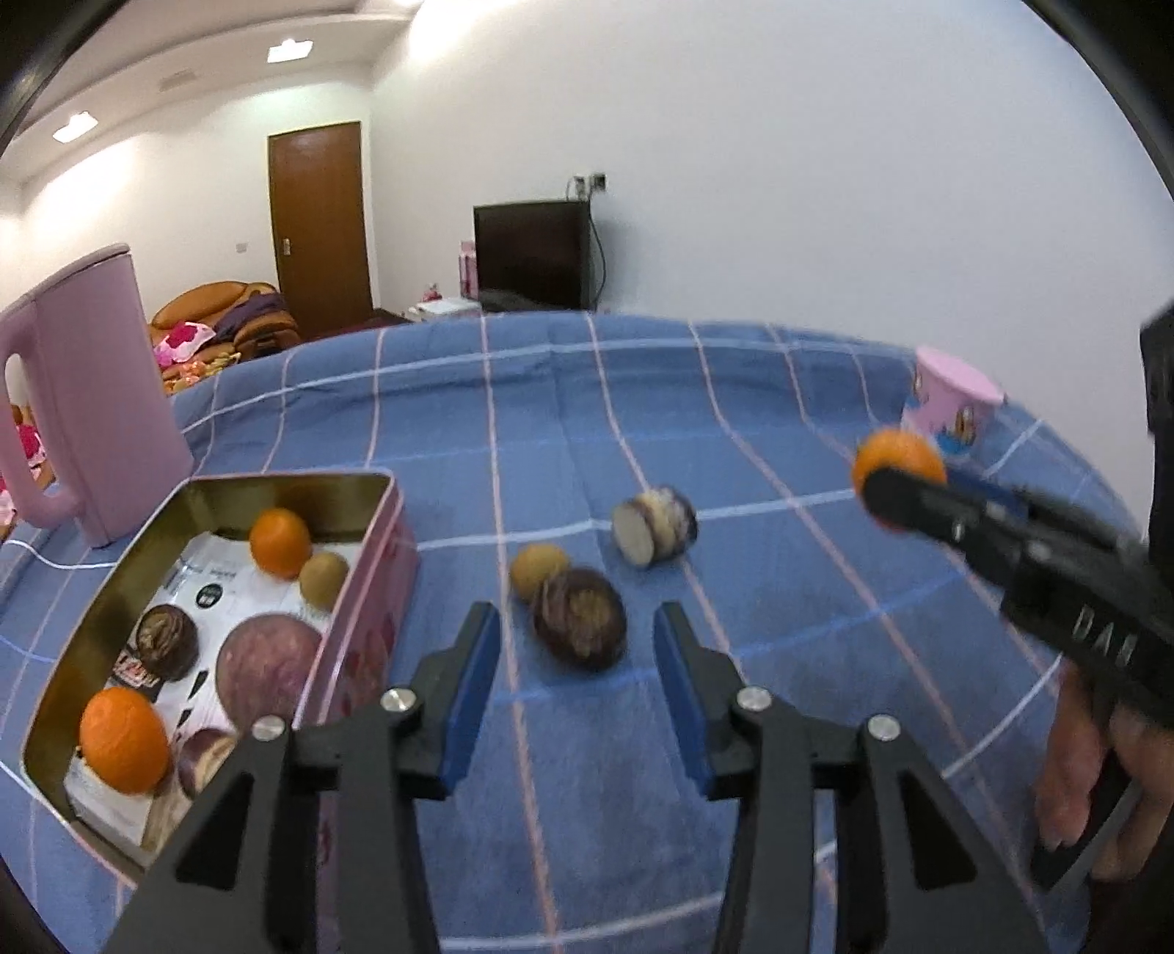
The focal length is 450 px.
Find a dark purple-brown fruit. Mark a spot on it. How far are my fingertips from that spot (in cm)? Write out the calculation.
Where the fingertips would meet: at (573, 618), depth ~ 13.1 cm
Dark purple-brown fruit: at (580, 621), depth ~ 16.0 cm
Forward = object depth - fingertip depth = 16.0 - 13.1 = 2.9 cm
Right of the fingertips ~ 0.3 cm
Down from the fingertips ~ 0.9 cm
Straight-line distance = sqrt(forward**2 + right**2 + down**2) = sqrt(2.9**2 + 0.3**2 + 0.9**2) = 3.1 cm
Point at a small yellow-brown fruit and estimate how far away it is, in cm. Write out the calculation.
Position in the image: (536, 561)
Opposite edges: (513, 587), (557, 546)
Size in the image = sqrt((557 - 513)**2 + (587 - 546)**2) = 60 px
Actual size ~ 2.6 cm
Distance = focal length * actual size / size in the image = 450 * 2.6 / 60 = 19.5 cm
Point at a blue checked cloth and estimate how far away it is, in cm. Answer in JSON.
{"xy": [577, 839], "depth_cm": 11.2}
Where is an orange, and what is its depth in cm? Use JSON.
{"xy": [279, 538], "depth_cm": 18.5}
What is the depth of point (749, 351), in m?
0.361
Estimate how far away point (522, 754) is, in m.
0.138
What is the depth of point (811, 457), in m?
0.304
